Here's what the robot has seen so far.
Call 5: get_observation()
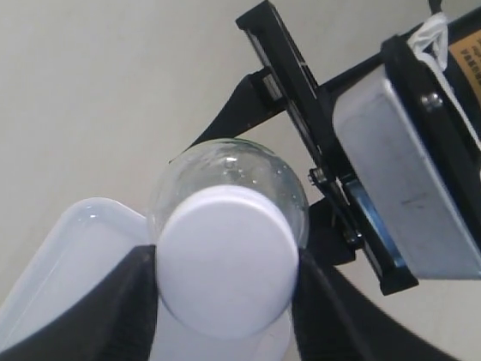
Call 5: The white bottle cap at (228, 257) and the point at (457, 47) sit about 0.141 m from each other.
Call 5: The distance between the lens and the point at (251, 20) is 0.205 m.
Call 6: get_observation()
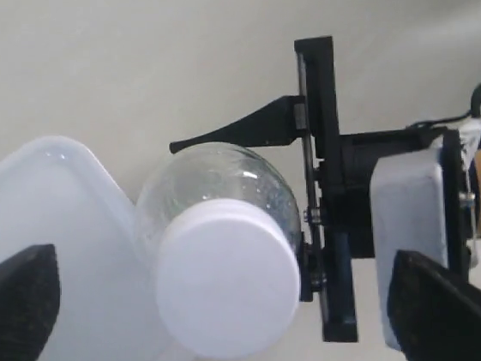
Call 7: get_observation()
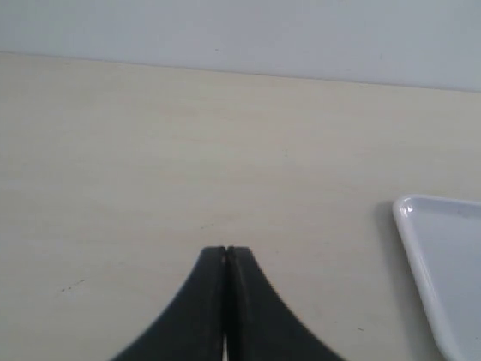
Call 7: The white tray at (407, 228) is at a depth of 0.386 m.
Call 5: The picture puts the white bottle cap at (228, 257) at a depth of 0.107 m.
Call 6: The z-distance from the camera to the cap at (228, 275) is 0.106 m.
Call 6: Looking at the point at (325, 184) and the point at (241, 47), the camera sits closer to the point at (325, 184).
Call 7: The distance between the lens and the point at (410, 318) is 0.320 m.
